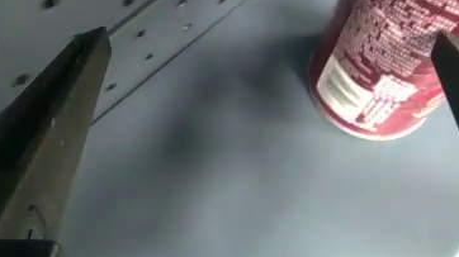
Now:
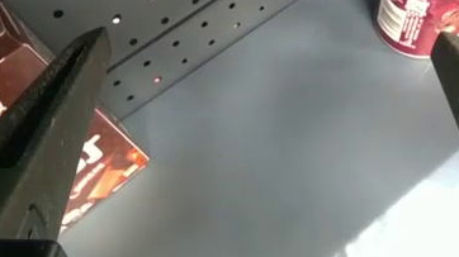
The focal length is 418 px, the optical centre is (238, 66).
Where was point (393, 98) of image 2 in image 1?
[350, 213]
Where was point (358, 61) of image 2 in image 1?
[294, 151]
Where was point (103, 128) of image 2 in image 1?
out of view
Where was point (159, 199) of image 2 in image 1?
out of view
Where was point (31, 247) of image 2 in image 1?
on the gripper
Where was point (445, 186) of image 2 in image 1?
out of view
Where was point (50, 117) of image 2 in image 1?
on the gripper
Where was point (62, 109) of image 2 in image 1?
on the gripper
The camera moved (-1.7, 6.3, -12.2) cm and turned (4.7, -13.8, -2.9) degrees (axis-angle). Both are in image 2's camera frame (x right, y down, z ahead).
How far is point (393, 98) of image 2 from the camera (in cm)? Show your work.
Match in image 1: (350, 213)
Lens distortion: small
Corrected for the turn = (350, 213) rotated by (-4.7, 13.8, 2.9) degrees = (464, 280)
Parallax in y = 280 − 98 = 182 px
Pixels from centre = 280 − 66 = 214 px
Depth = (focal length × move down − pixels from centre × move ahead) ÷ parallax = (418 × 6.3 − 214 × (-12.2)) ÷ 182 = (2633.4 − (-2610.8)) ÷ 182 = 5244.2 ÷ 182 = 28.8 cm
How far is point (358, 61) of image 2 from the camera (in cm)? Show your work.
Match in image 1: (294, 151)
Lens distortion: small
Corrected for the turn = (294, 151) rotated by (-4.7, 13.8, 2.9) degrees = (399, 200)
Parallax in y = 200 − 61 = 139 px
Pixels from centre = 200 − 66 = 134 px
Depth = (focal length × move down − pixels from centre × move ahead) ÷ parallax = (418 × 6.3 − 134 × (-12.2)) ÷ 139 = (2633.4 − (-1634.8)) ÷ 139 = 4268.2 ÷ 139 = 30.7 cm
